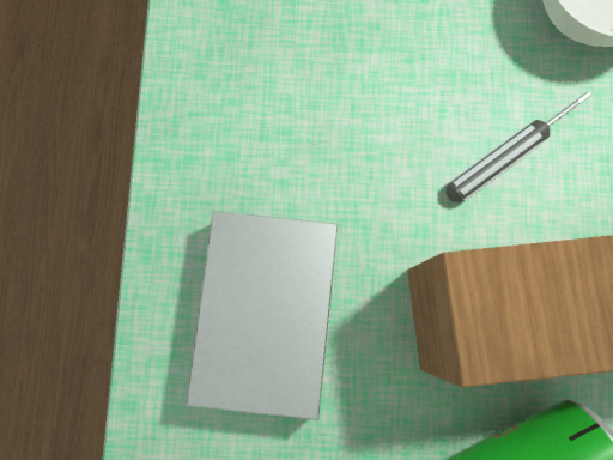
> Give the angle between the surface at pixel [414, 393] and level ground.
About 0°.
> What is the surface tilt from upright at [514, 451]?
About 30°.
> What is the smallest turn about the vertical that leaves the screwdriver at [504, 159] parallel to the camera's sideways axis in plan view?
About 36°.
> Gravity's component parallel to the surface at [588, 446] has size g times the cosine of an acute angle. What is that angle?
About 56°.
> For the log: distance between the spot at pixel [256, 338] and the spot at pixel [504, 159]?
About 19 cm.
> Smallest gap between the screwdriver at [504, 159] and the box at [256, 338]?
About 8 cm.
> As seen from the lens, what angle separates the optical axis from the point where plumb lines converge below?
About 9°.
